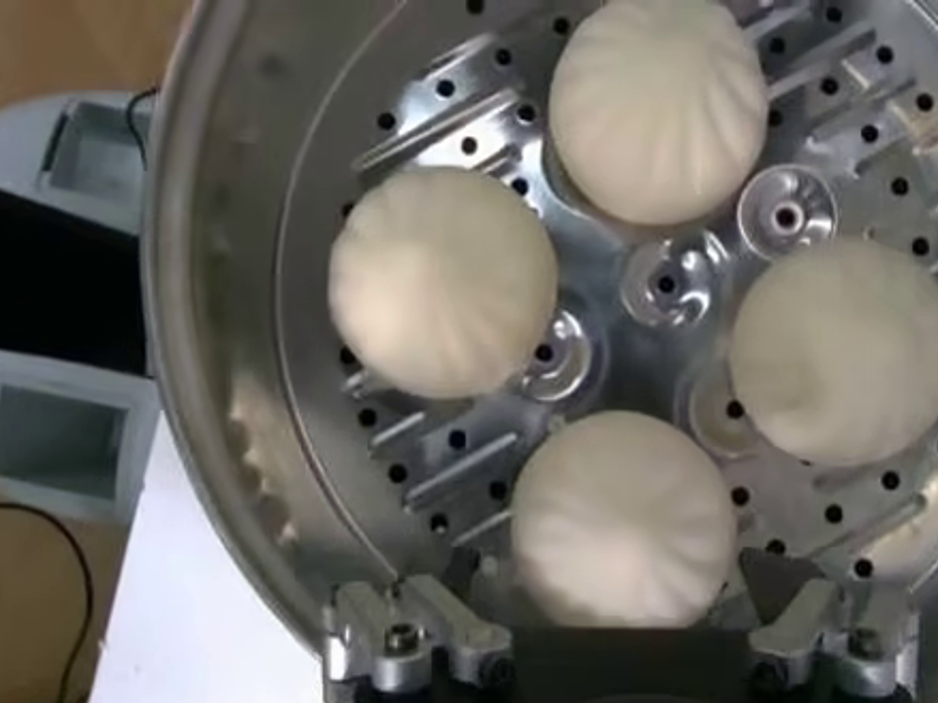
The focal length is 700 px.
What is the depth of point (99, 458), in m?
0.90
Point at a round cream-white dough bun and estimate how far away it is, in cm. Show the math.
Position in the image: (622, 513)
Opposite edges: (513, 519), (733, 519)
Span in the image = 733 - 513 = 220 px
Physical span ≈ 7.5 cm
Distance = focal length · physical span / span in the image = 700 · 7.5 / 220 = 23.9 cm
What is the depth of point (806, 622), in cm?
15.9
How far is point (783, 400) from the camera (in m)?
0.23
